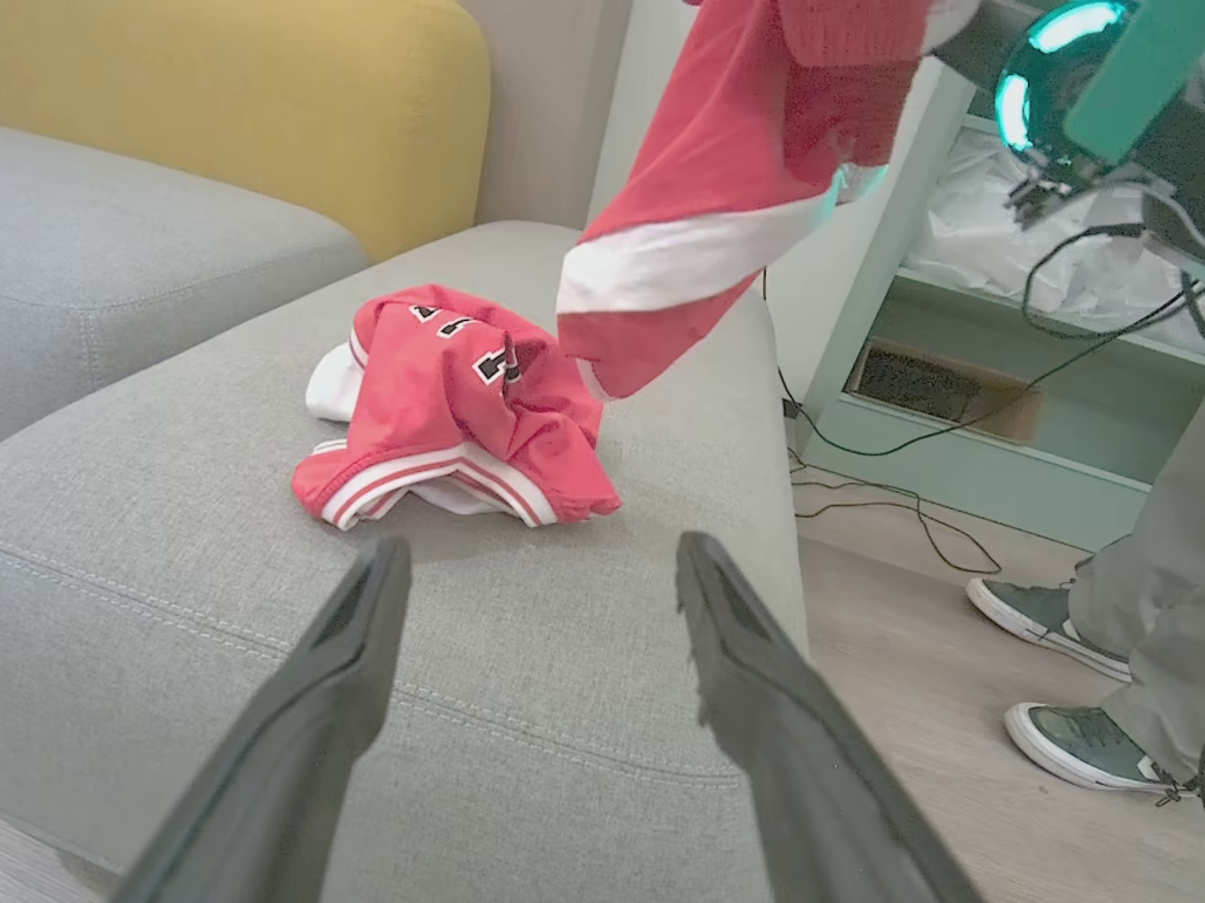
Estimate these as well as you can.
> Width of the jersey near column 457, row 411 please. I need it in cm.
12.9 centimetres
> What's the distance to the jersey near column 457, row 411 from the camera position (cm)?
35.0 centimetres
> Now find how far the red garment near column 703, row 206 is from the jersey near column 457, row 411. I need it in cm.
16.6 centimetres
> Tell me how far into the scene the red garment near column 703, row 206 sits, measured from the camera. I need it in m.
0.235 metres
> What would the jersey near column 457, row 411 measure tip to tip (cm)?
19.3 centimetres
